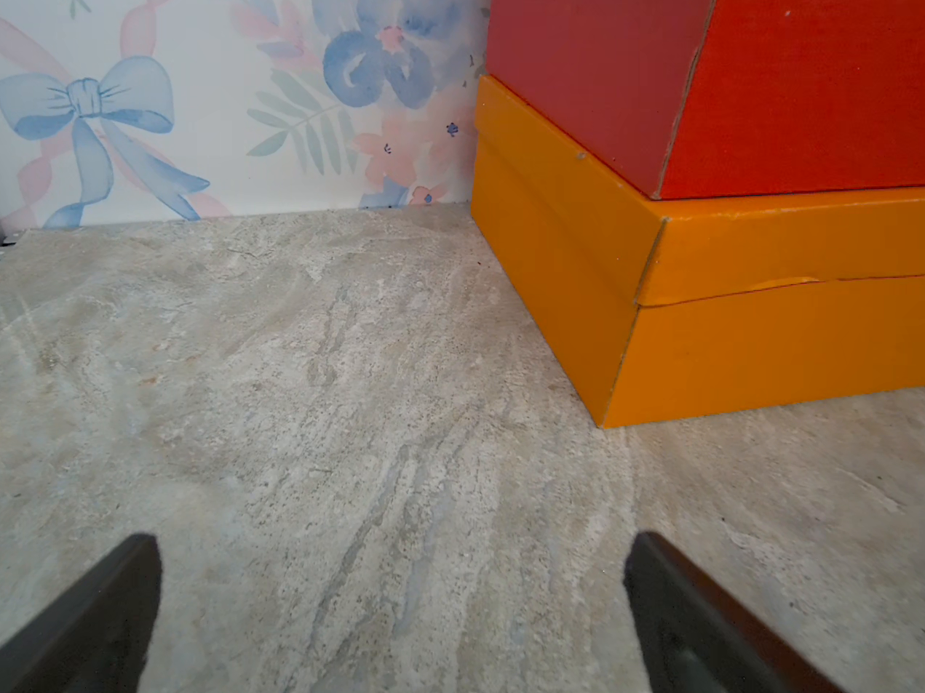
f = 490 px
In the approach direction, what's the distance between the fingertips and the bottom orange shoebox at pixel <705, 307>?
0.126 m
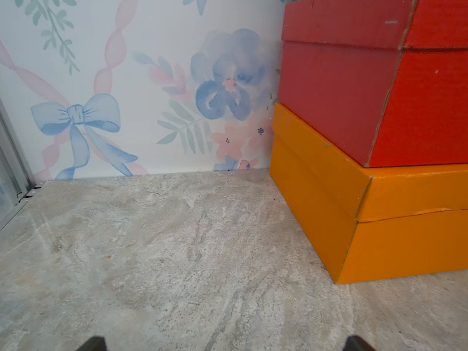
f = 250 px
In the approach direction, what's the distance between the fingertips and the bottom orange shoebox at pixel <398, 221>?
0.124 m
